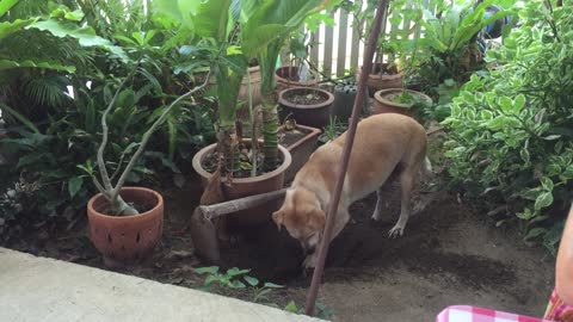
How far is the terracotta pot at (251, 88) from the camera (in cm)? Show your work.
Edge pixels: (254, 66), (254, 106)
Actual size ≈ 38.0 cm
Apparent size = 106 − 66 = 40 px
Focal length ≈ 530 px
Depth = focal length × actual size / apparent size = 530 × 38.0 / 40 = 503.5 cm
